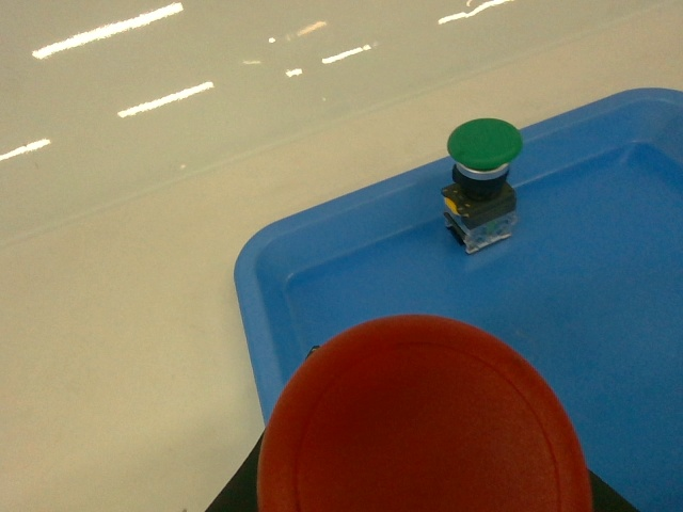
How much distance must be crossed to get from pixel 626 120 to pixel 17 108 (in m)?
0.47

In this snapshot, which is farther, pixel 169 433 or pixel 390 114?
pixel 390 114

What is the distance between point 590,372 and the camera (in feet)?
0.71

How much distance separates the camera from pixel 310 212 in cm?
28.3

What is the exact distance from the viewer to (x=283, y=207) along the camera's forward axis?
0.34 m

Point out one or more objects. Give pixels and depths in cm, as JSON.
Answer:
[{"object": "blue box", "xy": [598, 321], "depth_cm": 23.3}, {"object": "green button", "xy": [482, 171], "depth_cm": 22.5}]

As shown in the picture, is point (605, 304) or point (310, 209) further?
point (310, 209)

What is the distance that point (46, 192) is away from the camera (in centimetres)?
38.2

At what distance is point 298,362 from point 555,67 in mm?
352

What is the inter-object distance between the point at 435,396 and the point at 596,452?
0.607 feet

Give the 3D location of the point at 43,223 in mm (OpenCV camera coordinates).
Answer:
(-277, -39, 388)

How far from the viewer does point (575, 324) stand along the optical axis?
0.23m

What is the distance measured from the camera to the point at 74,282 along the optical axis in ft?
1.10

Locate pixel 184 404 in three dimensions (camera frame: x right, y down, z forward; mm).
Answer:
(-96, 82, 252)

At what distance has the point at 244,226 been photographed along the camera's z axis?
0.34m

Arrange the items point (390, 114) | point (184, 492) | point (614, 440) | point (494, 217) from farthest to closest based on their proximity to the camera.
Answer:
point (390, 114) > point (494, 217) > point (184, 492) > point (614, 440)

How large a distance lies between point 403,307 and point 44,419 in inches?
9.11

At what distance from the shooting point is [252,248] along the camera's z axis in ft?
0.90
